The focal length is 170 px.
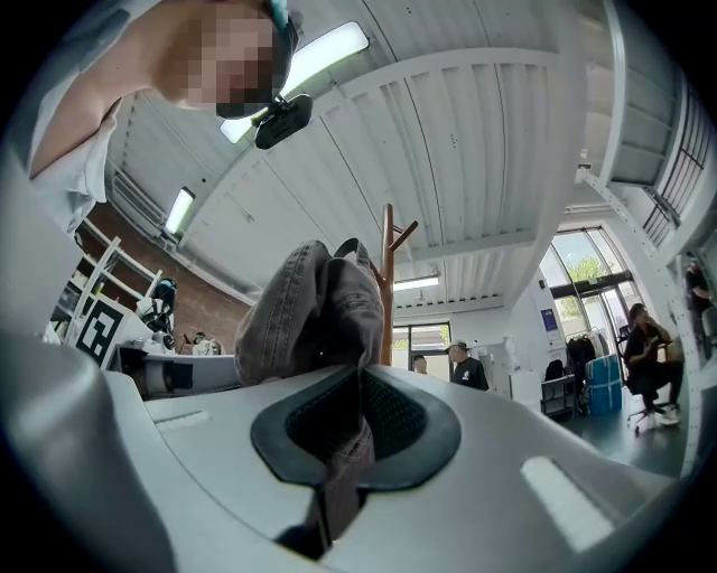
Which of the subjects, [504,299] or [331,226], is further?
[504,299]

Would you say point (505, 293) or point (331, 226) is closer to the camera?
point (331, 226)

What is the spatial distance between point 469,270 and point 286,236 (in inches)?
119.74

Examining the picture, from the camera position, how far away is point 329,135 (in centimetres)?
121.4

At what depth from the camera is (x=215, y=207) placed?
1923 millimetres

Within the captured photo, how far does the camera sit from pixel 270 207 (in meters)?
1.947

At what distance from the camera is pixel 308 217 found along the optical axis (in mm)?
2059

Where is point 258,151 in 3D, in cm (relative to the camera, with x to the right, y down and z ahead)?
(-93.8, -122.3, 118.0)

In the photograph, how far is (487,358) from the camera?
2.504m

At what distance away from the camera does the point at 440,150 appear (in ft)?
3.933

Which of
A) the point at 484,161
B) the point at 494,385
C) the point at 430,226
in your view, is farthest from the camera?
the point at 494,385

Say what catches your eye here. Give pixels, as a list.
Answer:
- fabric (342, 465)

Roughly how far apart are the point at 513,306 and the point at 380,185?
364.3 centimetres

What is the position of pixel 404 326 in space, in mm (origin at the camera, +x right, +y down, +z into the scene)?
(1108, 1042, 4049)

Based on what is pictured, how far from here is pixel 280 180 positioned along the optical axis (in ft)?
5.316

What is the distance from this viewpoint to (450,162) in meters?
1.273

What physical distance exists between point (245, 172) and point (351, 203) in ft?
4.253

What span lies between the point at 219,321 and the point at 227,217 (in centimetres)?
269.4
